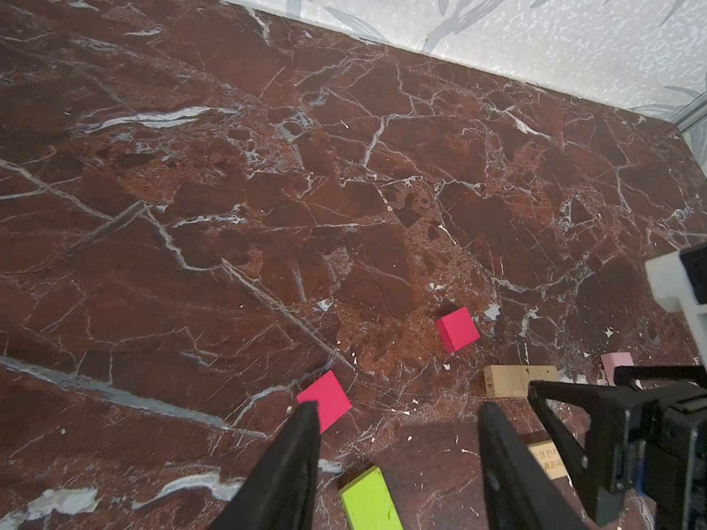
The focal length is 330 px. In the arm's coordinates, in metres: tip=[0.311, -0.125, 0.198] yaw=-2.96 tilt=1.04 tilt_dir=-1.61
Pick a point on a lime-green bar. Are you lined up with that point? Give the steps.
Lime-green bar: at (367, 500)
Going straight down, the gripper lands at: (311, 437)
Gap right in the picture ≈ 0.040 m
Gap up in the picture ≈ -0.035 m
Picture right, in the arm's axes = (cos(yaw), sin(yaw)) = (cos(-2.96), sin(-2.96)) = (-0.984, -0.181)
Picture up, in the arm's axes = (-sin(yaw), cos(yaw)) = (0.181, -0.984)
Move = gap right * picture right + gap up * picture up = 0.040 * (-0.984, -0.181) + (-0.035) * (0.181, -0.984) = (-0.046, 0.027) m
Goal = tip + move = (0.311, -0.125) + (-0.046, 0.027) = (0.265, -0.098) m
Distance to move = sqrt((-0.046)^2 + 0.027^2) = 0.053 m
Lined up (within 0.02 m)? 0.053 >= 0.02, so no
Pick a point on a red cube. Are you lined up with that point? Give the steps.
Red cube: at (324, 391)
Going straight down, the gripper lands at: (311, 437)
Gap right in the picture ≈ 0.003 m
Gap up in the picture ≈ 0.028 m
Picture right, in the arm's axes = (cos(yaw), sin(yaw)) = (cos(-2.96), sin(-2.96)) = (-0.984, -0.181)
Picture up, in the arm's axes = (-sin(yaw), cos(yaw)) = (0.181, -0.984)
Move = gap right * picture right + gap up * picture up = 0.003 * (-0.984, -0.181) + 0.028 * (0.181, -0.984) = (0.002, -0.028) m
Goal = tip + move = (0.311, -0.125) + (0.002, -0.028) = (0.313, -0.153) m
Distance to move = sqrt(0.002^2 + (-0.028)^2) = 0.028 m
Lined up (within 0.02 m)? 0.028 >= 0.02, so no
